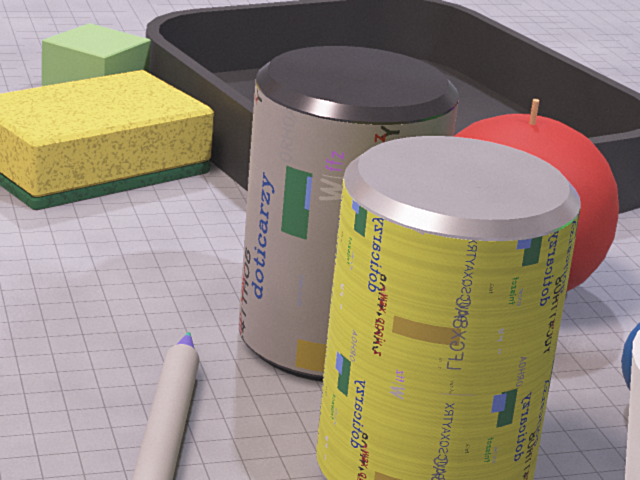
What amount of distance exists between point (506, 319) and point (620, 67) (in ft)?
1.731

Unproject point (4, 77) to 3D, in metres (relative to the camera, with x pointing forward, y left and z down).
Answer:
(0.835, 0.174, -0.090)

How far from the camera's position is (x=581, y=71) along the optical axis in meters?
0.807

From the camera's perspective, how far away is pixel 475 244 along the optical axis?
17.33 inches

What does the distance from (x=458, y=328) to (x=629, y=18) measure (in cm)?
64.8

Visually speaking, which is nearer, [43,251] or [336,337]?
[336,337]

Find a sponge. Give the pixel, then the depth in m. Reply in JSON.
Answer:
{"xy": [100, 138], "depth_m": 0.688}

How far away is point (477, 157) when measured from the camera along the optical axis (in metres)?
0.486

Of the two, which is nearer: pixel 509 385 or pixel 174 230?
pixel 509 385

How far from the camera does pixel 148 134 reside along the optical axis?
0.704m

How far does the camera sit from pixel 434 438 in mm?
469

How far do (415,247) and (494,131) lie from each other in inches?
7.13

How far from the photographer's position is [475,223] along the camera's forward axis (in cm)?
44.1

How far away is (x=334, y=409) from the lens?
19.23 inches

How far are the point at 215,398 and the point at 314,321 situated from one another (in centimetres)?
4.5

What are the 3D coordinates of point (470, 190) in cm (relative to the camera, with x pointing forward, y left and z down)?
(46.0, -4.6, -1.5)

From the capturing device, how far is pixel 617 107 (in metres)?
0.786

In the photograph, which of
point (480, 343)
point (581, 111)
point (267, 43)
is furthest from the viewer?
point (267, 43)
